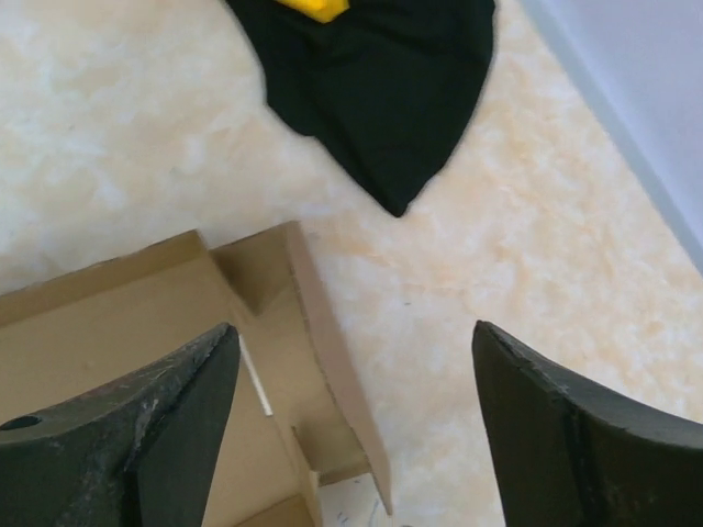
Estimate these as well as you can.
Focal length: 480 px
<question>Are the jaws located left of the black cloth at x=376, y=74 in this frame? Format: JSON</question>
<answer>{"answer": true}</answer>
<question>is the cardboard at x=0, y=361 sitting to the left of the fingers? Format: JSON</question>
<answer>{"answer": true}</answer>
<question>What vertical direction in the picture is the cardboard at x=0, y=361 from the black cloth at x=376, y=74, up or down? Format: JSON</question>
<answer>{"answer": "down"}</answer>
